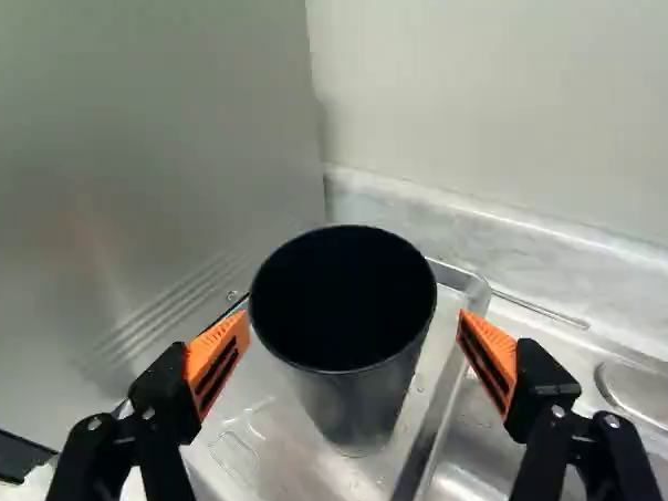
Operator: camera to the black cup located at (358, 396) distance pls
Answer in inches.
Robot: 4.4 inches
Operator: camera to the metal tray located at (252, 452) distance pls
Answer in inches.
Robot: 8.4 inches
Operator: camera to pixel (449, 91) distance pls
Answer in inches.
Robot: 10.8 inches
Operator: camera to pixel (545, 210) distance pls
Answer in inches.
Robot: 11.0 inches
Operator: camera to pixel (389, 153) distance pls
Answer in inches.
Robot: 13.8 inches
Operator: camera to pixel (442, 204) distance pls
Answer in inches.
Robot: 12.7 inches
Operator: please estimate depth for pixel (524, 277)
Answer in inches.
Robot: 11.9 inches
